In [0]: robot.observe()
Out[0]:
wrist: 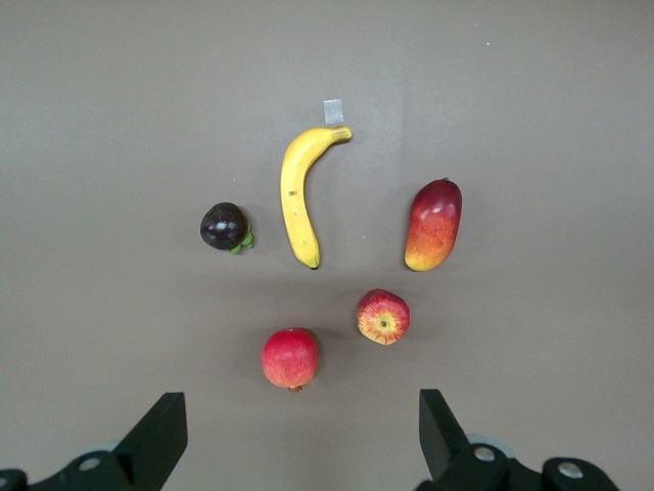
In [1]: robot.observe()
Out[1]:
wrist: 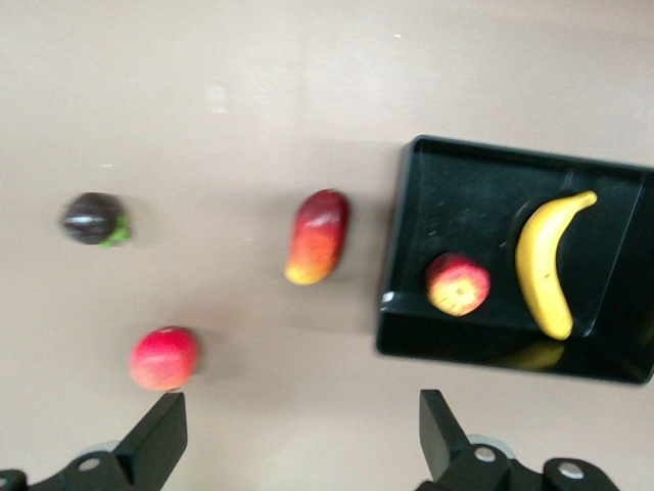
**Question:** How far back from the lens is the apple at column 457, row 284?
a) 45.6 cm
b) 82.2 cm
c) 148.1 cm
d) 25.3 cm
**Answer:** a) 45.6 cm

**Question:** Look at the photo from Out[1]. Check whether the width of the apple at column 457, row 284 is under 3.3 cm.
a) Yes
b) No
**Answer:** b) No

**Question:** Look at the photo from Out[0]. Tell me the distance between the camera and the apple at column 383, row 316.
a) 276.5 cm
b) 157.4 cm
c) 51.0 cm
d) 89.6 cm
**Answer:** c) 51.0 cm

